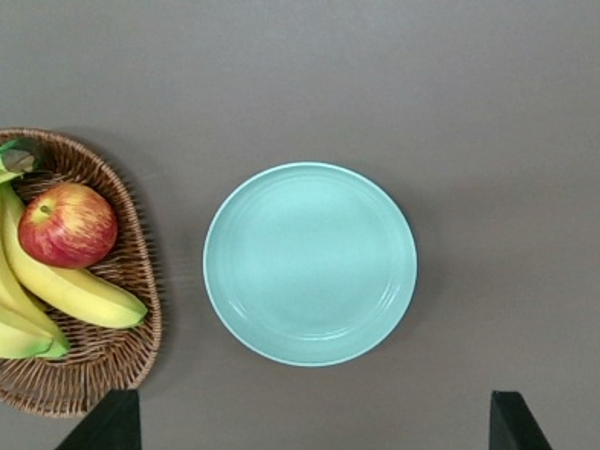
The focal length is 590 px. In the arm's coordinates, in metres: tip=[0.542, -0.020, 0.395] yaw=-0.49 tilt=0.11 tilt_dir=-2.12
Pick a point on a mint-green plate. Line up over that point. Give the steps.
Mint-green plate: at (310, 253)
Spot straight below the gripper: (345, 168)
Error right in the picture ≈ -0.036 m
Error up in the picture ≈ -0.085 m
Picture right, in the arm's axes = (cos(yaw), sin(yaw)) = (cos(-0.49), sin(-0.49)) = (0.882, -0.471)
Picture up, in the arm's axes = (-sin(yaw), cos(yaw)) = (0.471, 0.882)
Move = error right × picture right + error up × picture up = -0.036 × (0.882, -0.471) + (-0.085) × (0.471, 0.882) = (-0.072, -0.058) m
Target = tip + move = (0.542, -0.020) + (-0.072, -0.058) = (0.470, -0.078) m
Distance to move = √((-0.072)² + (-0.058)²) = 0.092 m
Lined up to begin with (within 0.02 m)? 0.092 ≥ 0.02, so no
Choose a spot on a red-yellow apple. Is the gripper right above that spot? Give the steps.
Red-yellow apple: at (69, 226)
Spot straight below the gripper: (345, 168)
Error right in the picture ≈ -0.233 m
Error up in the picture ≈ -0.036 m
Picture right, in the arm's axes = (cos(yaw), sin(yaw)) = (cos(-0.49), sin(-0.49)) = (0.882, -0.471)
Picture up, in the arm's axes = (-sin(yaw), cos(yaw)) = (0.471, 0.882)
Move = error right × picture right + error up × picture up = -0.233 × (0.882, -0.471) + (-0.036) × (0.471, 0.882) = (-0.222, 0.078) m
Target = tip + move = (0.542, -0.020) + (-0.222, 0.078) = (0.320, 0.058) m
Distance to move = √((-0.222)² + 0.078²) = 0.235 m
Lined up (within 0.02 m)? 0.235 ≥ 0.02, so no
